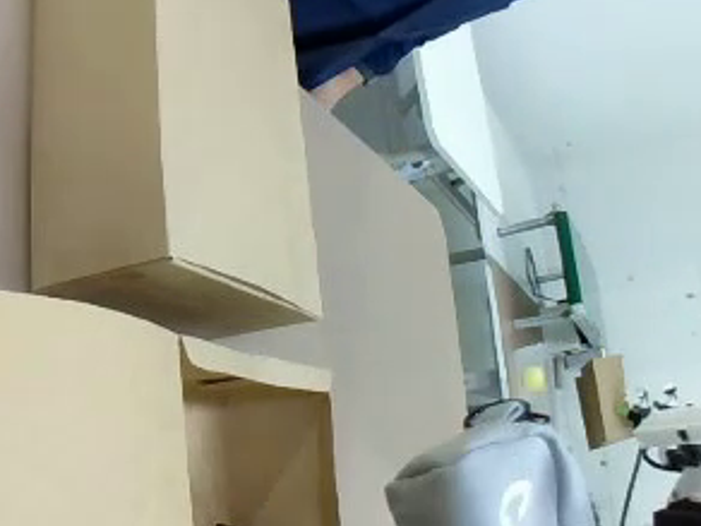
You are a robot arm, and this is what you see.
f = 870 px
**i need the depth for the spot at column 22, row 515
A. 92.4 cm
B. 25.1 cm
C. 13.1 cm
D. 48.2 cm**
B

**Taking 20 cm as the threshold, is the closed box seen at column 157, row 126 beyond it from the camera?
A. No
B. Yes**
B

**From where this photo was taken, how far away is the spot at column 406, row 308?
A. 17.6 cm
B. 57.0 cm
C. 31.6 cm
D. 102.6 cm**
D

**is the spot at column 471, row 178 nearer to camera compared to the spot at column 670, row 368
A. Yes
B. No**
A

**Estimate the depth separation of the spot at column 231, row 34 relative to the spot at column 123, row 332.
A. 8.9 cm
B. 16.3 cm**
B

